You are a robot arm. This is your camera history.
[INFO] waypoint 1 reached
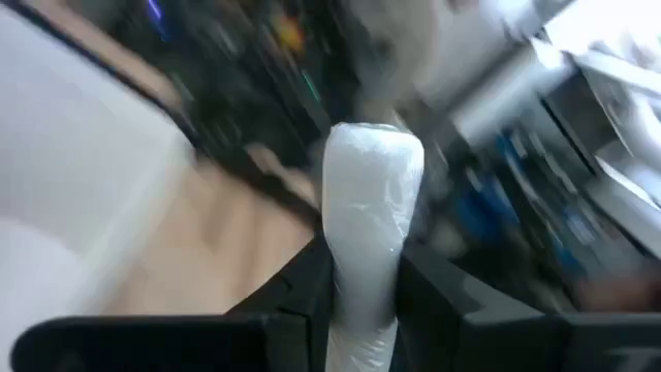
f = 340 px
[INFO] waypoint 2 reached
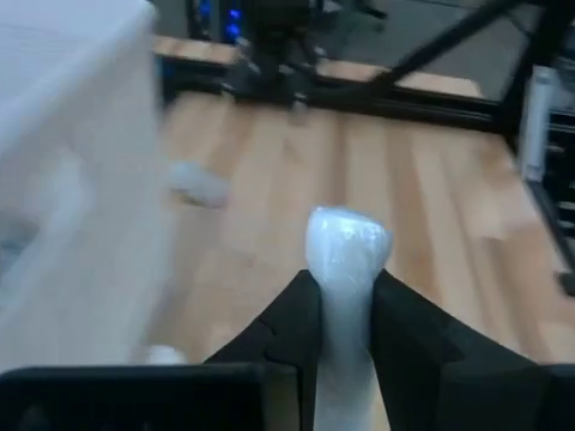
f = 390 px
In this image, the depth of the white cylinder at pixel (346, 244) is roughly 95 millimetres.
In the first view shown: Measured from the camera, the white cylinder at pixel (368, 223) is 89 millimetres away.
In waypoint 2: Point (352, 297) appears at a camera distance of 93 millimetres.
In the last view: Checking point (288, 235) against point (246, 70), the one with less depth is point (288, 235).
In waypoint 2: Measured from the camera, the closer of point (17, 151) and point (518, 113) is point (17, 151).
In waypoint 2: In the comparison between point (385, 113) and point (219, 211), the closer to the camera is point (219, 211).
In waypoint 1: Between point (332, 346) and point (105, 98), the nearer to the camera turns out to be point (332, 346).
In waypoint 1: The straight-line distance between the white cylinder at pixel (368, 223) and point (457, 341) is 37 millimetres.
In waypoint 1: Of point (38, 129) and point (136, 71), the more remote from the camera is point (136, 71).
